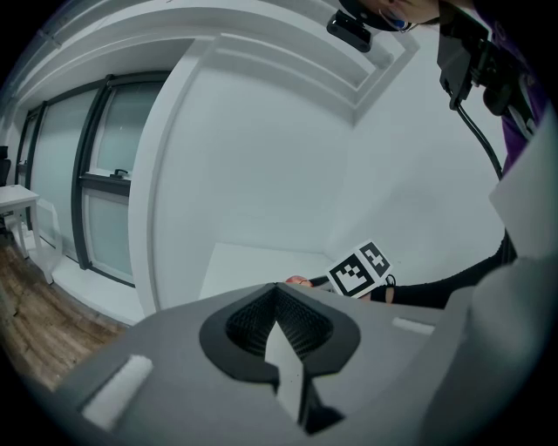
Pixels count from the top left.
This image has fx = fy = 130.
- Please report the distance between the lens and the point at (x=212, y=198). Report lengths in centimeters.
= 53.8
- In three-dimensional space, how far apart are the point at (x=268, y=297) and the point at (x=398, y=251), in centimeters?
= 54.7
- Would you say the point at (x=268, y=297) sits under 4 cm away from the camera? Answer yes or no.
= no
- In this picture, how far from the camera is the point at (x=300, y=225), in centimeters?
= 69.1
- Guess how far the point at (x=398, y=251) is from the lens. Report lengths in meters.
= 0.384
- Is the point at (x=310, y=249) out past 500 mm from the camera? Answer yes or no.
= yes
